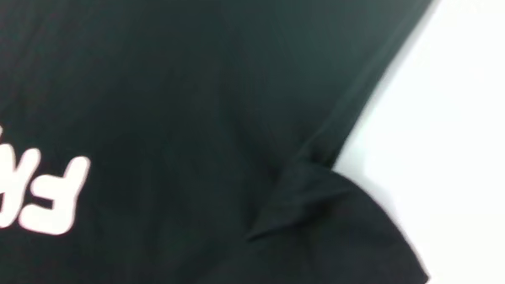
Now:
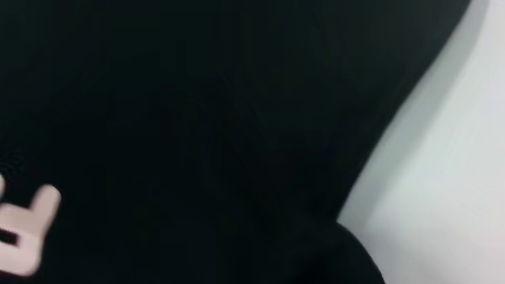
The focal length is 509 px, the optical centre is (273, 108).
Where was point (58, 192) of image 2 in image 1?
[89, 161]
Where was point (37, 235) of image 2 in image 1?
[71, 197]
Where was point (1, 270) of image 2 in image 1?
[42, 230]
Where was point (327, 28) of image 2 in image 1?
out of view
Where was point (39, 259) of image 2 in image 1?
[74, 218]
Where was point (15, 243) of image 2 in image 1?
[51, 207]
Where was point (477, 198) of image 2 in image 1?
[463, 140]
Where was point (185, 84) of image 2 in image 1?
[193, 56]
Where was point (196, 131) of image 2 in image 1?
[205, 98]
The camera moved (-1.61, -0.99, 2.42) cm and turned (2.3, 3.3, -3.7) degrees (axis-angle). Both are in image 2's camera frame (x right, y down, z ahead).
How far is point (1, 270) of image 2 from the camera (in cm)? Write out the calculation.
Match in image 1: (42, 230)
Lens distortion: small
Corrected for the turn = (42, 230) rotated by (-2.3, -3.3, 3.7) degrees = (-5, 239)
Parallax in y = 239 - 270 = -31 px
Pixels from centre = 239 - 108 = 131 px
Depth = (focal length * move down - pixels from centre * move ahead) / parallax = (509 * (-0.99) - 131 * 2.42) / (-31) = (-503.91 - 317.02) / (-31) = -820.93 / (-31) = 26.5 cm
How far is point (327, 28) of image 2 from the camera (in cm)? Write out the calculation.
Match in image 1: out of view, so can't triangulate
Depth ≈ 30.1 cm
